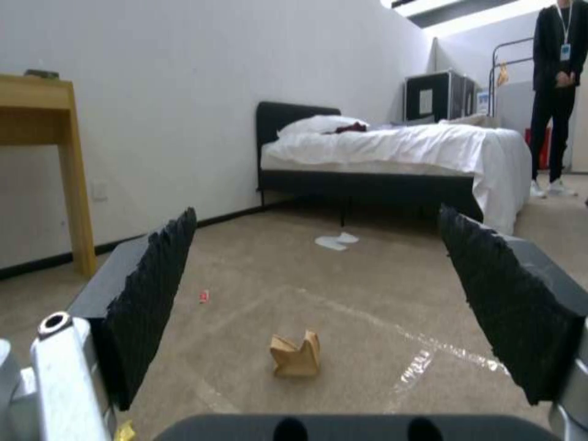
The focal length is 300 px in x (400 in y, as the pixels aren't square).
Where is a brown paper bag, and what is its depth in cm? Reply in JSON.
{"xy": [297, 355], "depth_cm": 86.0}
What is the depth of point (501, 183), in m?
1.66
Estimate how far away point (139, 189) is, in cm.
217.9
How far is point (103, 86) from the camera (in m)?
1.99
